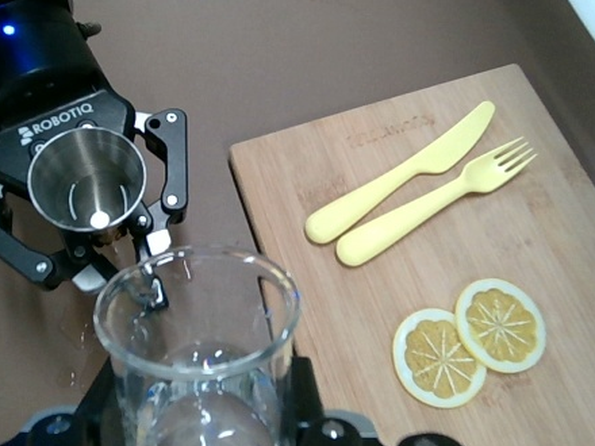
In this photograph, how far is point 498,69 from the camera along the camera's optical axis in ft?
1.36

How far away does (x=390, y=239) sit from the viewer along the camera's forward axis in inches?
13.87

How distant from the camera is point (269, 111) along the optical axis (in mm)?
402

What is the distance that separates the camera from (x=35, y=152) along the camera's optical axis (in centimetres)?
22.4

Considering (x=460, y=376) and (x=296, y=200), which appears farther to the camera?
(x=296, y=200)

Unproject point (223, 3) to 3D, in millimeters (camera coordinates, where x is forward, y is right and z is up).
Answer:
(433, -63, 188)

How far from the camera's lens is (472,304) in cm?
34.6

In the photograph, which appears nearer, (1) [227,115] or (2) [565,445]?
(2) [565,445]

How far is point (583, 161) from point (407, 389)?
0.22m

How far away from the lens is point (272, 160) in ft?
1.22

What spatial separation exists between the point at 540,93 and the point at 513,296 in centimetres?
17.5

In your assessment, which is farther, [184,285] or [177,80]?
[177,80]

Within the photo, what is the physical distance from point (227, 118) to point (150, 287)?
0.27 metres

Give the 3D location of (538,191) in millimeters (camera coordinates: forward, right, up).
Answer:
(382, 168, 23)

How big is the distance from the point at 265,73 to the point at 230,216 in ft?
0.41

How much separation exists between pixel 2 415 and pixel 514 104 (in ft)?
1.36

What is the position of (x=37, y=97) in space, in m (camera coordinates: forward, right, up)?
(0.222, -0.117, 0.056)

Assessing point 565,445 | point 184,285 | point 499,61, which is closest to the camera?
point 184,285

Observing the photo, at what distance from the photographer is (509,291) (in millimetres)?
352

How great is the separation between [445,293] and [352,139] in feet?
0.40

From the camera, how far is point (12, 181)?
0.728 feet

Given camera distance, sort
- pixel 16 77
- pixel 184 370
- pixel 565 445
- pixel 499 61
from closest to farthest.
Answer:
pixel 184 370, pixel 16 77, pixel 565 445, pixel 499 61

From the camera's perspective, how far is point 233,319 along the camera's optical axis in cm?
16.1
